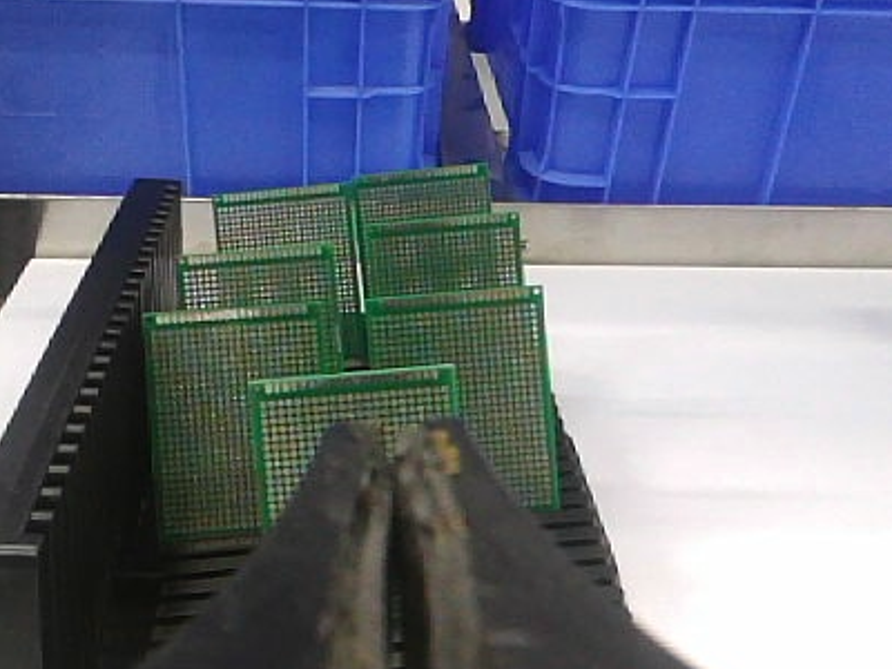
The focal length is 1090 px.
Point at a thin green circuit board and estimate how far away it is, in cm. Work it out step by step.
Location: (206, 355)
Edge pixels: (241, 308), (254, 530)
Apparent size = √((254 − 241)² + (530 − 308)²) = 222 px
True size ≈ 7.5 cm
Distance from the camera = focal length × true size ÷ apparent size = 1090 × 7.5 ÷ 222 = 36.8 cm
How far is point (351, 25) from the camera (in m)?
0.561
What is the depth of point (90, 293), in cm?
37.2
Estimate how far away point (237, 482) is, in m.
0.367
